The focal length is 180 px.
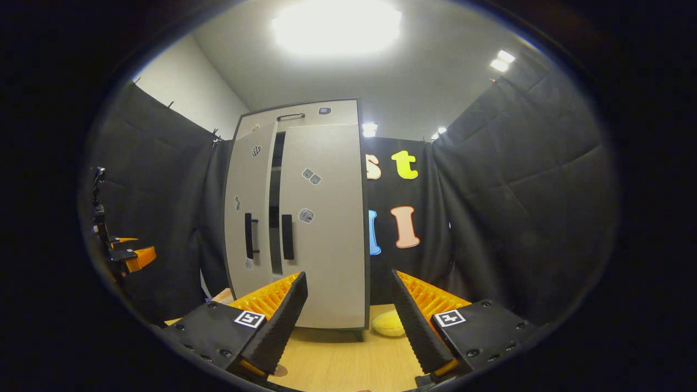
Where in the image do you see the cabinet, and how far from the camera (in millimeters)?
(320, 228), 488 millimeters

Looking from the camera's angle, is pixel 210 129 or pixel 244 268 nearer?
pixel 244 268

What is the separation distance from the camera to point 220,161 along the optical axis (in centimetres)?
115.5

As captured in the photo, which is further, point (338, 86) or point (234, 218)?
point (338, 86)

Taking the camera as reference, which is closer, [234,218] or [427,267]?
[234,218]

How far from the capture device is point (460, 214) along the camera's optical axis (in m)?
0.925

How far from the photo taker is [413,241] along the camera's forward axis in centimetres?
104.1

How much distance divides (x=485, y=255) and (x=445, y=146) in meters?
0.886

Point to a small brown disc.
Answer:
(280, 370)

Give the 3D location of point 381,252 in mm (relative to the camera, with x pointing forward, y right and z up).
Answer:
(1005, 203, -395)

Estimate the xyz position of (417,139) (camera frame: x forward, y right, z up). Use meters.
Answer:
(1.625, 0.718, 0.671)

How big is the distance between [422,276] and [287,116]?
125.7 cm

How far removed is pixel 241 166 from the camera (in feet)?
1.821

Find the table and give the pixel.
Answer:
(347,360)

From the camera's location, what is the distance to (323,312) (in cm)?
44.2

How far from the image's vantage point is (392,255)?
1.006 m

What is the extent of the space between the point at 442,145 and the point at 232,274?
60.36 inches

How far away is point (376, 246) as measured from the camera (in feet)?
3.276

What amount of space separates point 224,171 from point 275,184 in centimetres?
99.2

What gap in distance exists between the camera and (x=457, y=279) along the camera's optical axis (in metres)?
0.845
